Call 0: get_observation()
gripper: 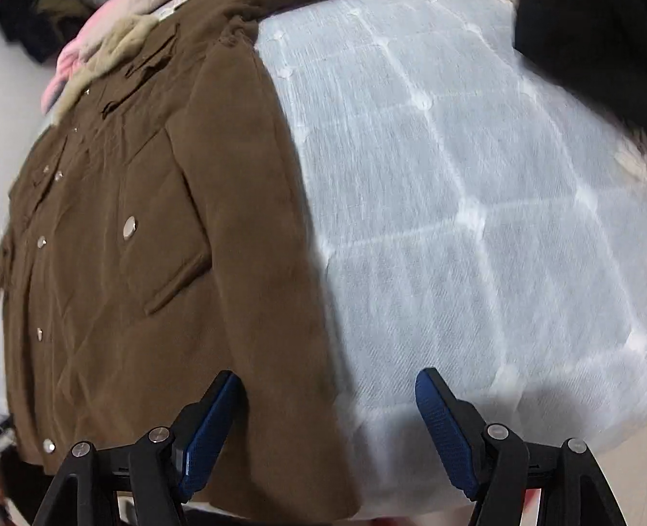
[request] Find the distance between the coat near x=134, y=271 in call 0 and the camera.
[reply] 16.5 cm.
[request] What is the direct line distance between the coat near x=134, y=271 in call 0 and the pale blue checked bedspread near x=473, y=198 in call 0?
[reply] 19.9 cm.
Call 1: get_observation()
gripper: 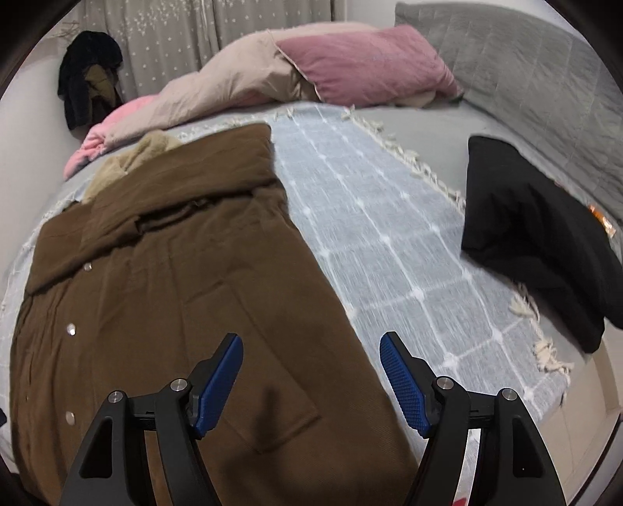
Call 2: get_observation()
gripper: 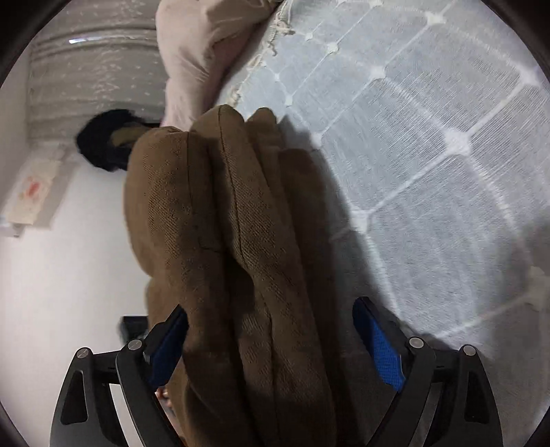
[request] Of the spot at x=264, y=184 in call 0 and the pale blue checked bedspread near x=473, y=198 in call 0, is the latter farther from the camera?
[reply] No.
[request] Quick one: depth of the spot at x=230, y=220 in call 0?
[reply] 14.3 cm.
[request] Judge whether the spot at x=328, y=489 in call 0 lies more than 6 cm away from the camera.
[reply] Yes.
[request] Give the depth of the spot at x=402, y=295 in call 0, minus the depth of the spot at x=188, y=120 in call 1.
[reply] -52.4 cm.
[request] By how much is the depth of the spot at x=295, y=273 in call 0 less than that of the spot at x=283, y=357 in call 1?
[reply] 3.7 cm.
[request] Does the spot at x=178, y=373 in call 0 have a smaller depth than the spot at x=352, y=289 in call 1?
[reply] Yes.
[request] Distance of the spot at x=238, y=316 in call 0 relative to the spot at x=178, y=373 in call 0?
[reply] 5.3 cm.
